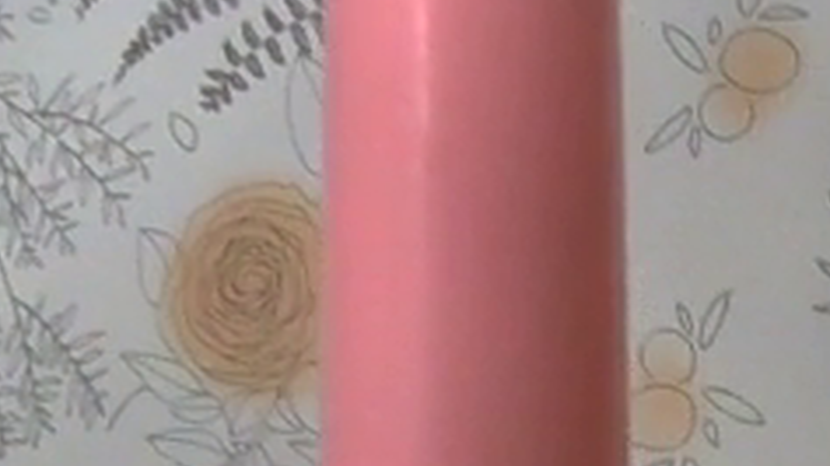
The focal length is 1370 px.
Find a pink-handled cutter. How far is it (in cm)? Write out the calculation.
Position in the image: (474, 324)
Edge pixels: (327, 357), (625, 357)
Size in the image = 625 - 327 = 298 px
Physical size ≈ 1.2 cm
Distance = focal length * physical size / size in the image = 1370 * 1.2 / 298 = 5.5 cm
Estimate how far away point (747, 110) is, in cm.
22.7
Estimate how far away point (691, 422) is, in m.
0.224
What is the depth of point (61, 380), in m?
0.273
